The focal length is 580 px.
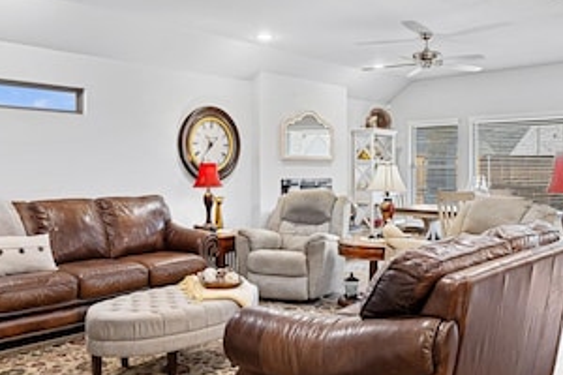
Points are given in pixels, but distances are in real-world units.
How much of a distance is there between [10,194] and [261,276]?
7.45 feet

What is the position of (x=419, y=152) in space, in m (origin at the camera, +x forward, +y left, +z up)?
(8.88, -2.15, 0.55)

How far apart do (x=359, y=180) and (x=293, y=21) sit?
3.37 meters

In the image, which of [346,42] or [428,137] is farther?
[428,137]

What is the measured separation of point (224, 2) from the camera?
15.4ft

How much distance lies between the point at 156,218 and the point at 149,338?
94.6 inches

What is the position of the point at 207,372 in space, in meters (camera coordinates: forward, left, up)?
(3.49, 0.44, -1.10)

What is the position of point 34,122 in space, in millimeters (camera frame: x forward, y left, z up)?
(5101, 2167, 577)

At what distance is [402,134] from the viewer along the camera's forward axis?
8961 millimetres

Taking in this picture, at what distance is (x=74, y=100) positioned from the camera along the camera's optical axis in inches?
215

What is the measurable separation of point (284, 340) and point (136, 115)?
410cm

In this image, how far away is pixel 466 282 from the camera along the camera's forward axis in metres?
1.94

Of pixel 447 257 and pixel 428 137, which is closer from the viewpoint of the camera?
pixel 447 257

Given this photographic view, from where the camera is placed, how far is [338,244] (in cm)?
510

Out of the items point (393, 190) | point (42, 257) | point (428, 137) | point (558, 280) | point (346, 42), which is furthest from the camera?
point (428, 137)

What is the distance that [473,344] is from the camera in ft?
6.69

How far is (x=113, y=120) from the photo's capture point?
18.6ft

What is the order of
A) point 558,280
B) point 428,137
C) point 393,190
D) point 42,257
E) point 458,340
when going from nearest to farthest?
1. point 458,340
2. point 558,280
3. point 42,257
4. point 393,190
5. point 428,137

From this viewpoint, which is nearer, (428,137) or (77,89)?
(77,89)

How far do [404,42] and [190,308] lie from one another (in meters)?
3.83

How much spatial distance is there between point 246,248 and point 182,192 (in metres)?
1.19

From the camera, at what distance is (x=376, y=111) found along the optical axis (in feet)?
28.8

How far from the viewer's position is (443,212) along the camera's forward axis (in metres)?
6.43
